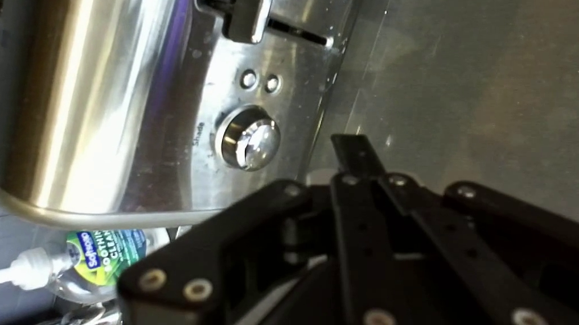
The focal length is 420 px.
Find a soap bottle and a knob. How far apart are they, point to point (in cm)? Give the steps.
Soap bottle: pixel (74, 266), depth ≈ 35.7 cm
Knob: pixel (249, 135), depth ≈ 23.2 cm
Gap in the image plane ≈ 19.6 cm
Depth gap = 35.7 - 23.2 = 12.5 cm
Distance = √(gap in the image plane² + depth gap²) = √(19.6² + 12.5²) = 23.2 cm
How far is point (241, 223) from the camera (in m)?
0.10
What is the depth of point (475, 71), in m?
0.26
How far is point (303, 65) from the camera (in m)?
0.26
